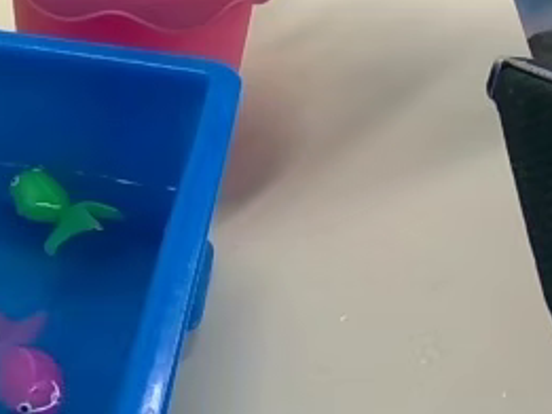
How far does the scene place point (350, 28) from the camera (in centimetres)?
45.6

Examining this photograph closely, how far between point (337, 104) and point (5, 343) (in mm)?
207

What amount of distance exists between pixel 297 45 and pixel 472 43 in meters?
0.101

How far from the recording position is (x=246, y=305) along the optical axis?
11.43 inches

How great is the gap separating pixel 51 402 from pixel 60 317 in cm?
3.5

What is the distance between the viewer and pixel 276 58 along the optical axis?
0.423 m

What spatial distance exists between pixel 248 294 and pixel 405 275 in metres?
0.061

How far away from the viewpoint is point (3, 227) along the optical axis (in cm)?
28.3

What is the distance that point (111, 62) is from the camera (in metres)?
0.259

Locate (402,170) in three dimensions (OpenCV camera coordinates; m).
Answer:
(0.053, -0.016, 0.367)

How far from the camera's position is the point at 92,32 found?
0.290 meters

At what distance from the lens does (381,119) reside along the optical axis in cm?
39.4

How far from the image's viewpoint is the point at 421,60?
441 mm

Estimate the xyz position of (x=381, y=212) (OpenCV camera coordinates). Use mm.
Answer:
(41, 2, 344)

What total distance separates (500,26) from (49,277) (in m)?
0.322

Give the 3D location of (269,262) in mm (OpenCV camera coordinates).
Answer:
(-4, 20, 309)

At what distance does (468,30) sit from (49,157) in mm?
281

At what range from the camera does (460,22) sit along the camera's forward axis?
1.585 feet
